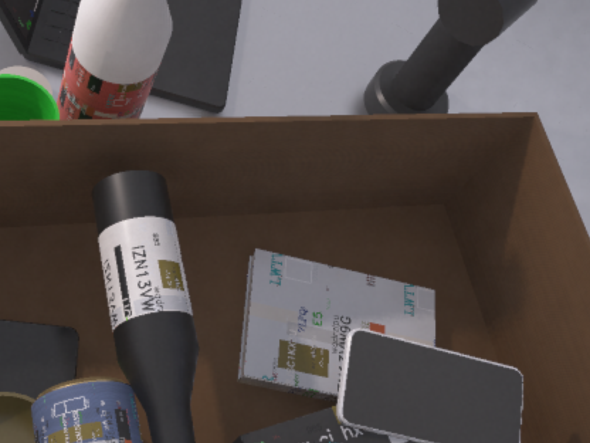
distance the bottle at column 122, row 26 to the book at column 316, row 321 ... 0.325m.
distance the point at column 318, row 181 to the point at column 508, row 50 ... 0.399m.
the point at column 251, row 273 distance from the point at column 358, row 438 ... 0.205m.
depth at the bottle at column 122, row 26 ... 0.679m.
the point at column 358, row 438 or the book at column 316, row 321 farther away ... The book at column 316, row 321.
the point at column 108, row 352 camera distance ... 0.773m.
